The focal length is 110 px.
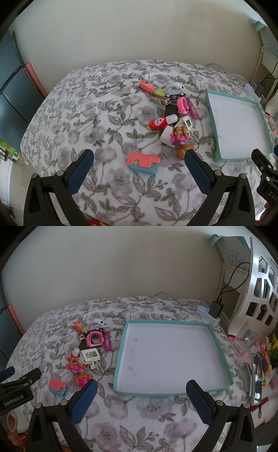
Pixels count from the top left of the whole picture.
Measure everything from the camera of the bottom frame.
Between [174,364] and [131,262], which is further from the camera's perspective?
[131,262]

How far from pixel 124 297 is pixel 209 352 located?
0.518 m

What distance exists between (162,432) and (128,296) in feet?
2.050

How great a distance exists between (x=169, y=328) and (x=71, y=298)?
0.670 m

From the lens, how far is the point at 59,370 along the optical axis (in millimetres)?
262

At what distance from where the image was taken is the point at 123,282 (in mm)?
501

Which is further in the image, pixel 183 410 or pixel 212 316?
pixel 212 316

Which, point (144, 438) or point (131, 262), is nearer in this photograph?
point (144, 438)

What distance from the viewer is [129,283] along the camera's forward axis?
19.86 inches

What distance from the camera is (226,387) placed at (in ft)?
0.619

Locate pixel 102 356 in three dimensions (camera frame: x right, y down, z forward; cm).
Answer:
(-10.9, 2.2, 29.3)

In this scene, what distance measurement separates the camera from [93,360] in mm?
255

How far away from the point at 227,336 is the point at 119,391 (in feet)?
1.459

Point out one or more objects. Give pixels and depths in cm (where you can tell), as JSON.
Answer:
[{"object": "teal tray", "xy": [120, 358], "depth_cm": 25.6}, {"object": "phone", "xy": [257, 380]}, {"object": "clear cup", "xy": [245, 342]}]

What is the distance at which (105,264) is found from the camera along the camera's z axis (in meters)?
0.419

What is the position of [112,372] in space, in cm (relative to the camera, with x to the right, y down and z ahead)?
(-7.3, 5.9, 26.1)

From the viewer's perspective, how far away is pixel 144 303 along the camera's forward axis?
0.473m

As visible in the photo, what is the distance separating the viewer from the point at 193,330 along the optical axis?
13.43 inches
